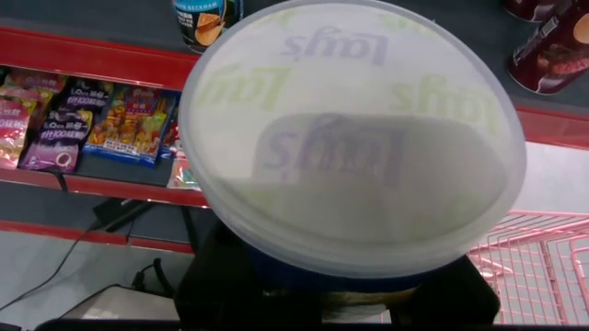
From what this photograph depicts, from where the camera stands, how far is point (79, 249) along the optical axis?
3.321 feet

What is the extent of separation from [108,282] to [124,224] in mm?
196

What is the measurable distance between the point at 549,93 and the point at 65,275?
50.67 inches

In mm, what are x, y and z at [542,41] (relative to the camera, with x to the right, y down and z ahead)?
(258, -130, 315)

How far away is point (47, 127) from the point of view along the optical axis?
694 millimetres

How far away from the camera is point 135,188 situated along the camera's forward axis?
67.3 centimetres

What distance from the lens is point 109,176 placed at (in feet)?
2.20

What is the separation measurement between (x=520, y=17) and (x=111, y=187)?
2.598 ft

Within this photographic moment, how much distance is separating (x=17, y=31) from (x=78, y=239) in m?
0.89

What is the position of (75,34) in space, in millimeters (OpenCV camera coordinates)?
(-225, -139, 316)

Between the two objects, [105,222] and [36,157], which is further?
[105,222]

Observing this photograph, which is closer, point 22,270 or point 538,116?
point 538,116

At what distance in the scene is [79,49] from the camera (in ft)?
1.03

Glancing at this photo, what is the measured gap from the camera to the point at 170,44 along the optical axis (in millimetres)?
319

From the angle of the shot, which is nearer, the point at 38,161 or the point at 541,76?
the point at 541,76

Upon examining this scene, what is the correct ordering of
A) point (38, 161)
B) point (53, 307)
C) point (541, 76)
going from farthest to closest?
point (53, 307), point (38, 161), point (541, 76)

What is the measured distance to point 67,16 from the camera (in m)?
0.33

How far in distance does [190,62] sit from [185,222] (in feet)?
2.67

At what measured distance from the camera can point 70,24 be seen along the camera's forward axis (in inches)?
12.69

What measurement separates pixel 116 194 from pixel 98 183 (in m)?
0.04

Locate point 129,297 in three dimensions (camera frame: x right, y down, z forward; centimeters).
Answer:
(-52.1, 41.5, 97.3)

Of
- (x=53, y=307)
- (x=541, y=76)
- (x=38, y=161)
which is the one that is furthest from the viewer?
(x=53, y=307)

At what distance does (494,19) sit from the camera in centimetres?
40.0
